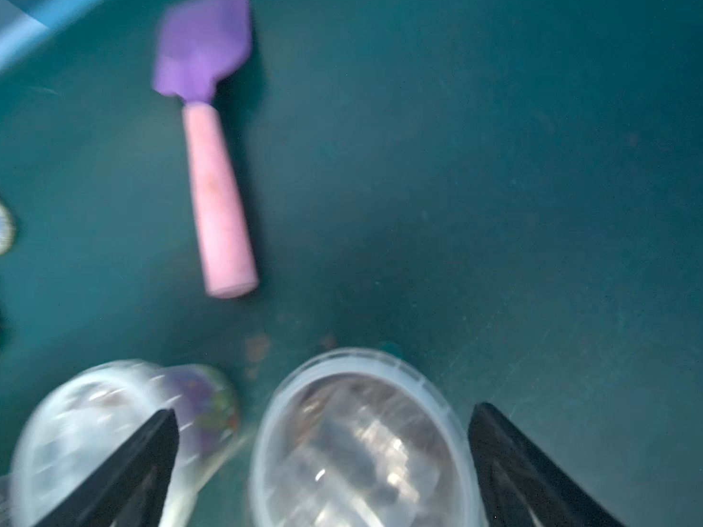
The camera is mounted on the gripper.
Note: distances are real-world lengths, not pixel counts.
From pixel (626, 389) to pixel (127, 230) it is 28.4 cm.
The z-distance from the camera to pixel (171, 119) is 20.9 cm.
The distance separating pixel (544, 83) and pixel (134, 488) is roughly 23.7 cm.
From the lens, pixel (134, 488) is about 6.3 cm away.
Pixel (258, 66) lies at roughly 20.8 cm from the camera.
